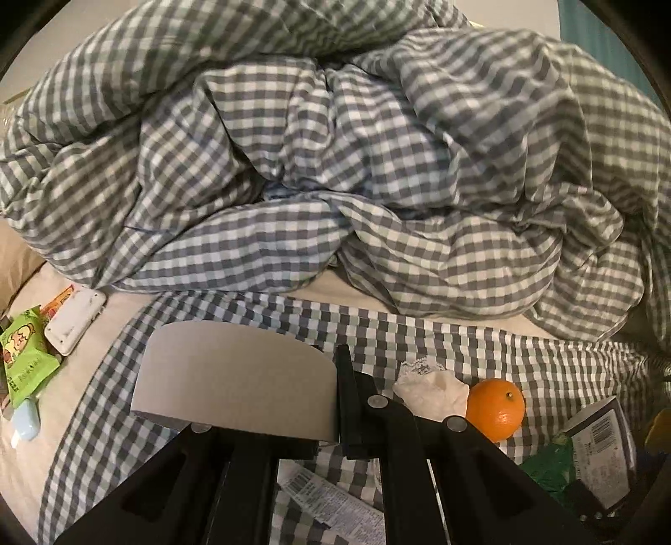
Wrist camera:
(1) Could you estimate how far pixel (272,84) is from the camera, in centimeters? Digits only.
Solution: 17.9
(2) Of pixel (151,319) and pixel (444,98), is the latter farther from the camera?
Solution: No.
(3) is pixel (187,359) behind pixel (175,202) depth-wise
Solution: No.
(4) From where the camera sits, does pixel (250,230) lie nearer than pixel (357,442)?
Solution: No.
